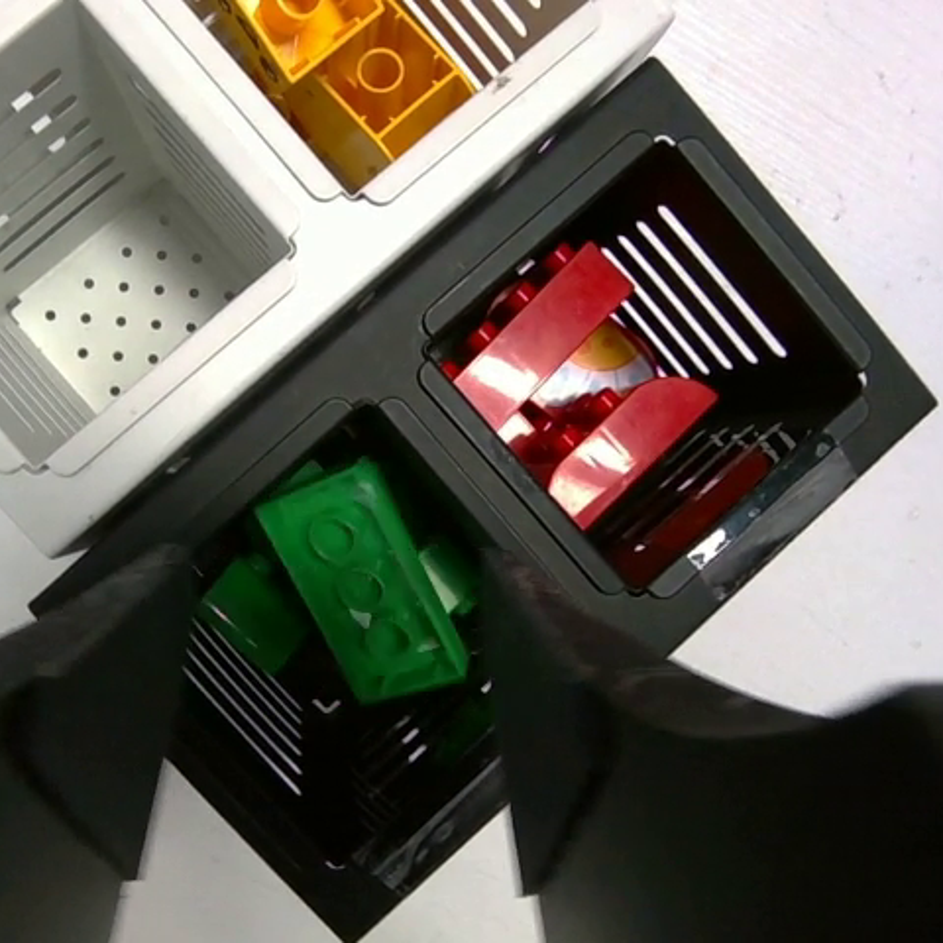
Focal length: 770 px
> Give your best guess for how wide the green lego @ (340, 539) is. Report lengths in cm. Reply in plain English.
Around 2.9 cm across.
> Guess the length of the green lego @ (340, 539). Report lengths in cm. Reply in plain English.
That's around 5.7 cm.
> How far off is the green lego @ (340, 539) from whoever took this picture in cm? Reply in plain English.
About 18.2 cm from the camera.
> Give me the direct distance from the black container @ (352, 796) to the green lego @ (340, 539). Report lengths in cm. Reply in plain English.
The distance is about 6.9 cm.
